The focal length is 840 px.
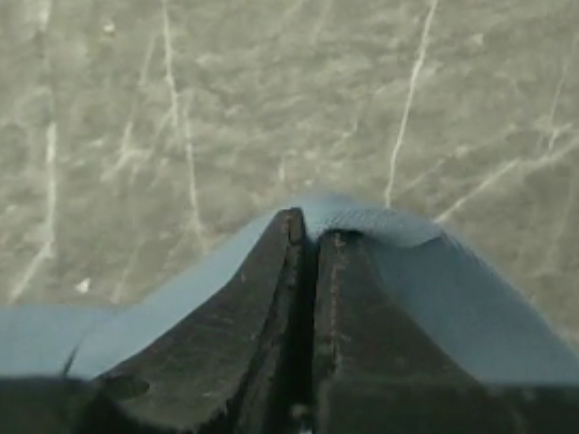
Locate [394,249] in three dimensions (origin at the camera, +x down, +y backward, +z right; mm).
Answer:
(5, -137, 17)

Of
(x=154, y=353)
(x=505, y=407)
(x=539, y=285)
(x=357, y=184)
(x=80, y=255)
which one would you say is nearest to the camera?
(x=505, y=407)

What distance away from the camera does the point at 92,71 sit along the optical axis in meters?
0.633

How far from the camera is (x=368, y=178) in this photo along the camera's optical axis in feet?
1.805

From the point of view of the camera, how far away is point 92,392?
0.037m

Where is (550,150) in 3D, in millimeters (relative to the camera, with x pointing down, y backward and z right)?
(-42, -520, 164)

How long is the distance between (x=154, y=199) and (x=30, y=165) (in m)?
0.106

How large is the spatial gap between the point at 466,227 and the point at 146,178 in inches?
8.90

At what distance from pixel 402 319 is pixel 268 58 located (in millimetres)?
512

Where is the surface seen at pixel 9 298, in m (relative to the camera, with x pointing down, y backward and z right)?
(0.055, -0.608, -0.194)

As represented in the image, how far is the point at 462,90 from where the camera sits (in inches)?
21.47

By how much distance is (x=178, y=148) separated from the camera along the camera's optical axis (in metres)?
0.596

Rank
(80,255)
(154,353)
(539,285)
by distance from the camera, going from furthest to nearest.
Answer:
(80,255)
(539,285)
(154,353)

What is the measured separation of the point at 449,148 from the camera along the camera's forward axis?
1.768ft

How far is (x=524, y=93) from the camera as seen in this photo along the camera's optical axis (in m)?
0.533

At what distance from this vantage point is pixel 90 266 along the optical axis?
0.595 metres

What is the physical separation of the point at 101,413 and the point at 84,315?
22.19 inches

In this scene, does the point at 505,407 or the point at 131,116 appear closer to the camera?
the point at 505,407

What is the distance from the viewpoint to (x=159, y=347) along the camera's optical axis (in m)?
0.090

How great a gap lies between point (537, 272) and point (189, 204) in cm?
23.6

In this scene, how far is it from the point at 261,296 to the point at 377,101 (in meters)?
0.469

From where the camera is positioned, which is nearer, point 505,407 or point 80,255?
point 505,407

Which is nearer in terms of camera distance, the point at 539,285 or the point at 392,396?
the point at 392,396
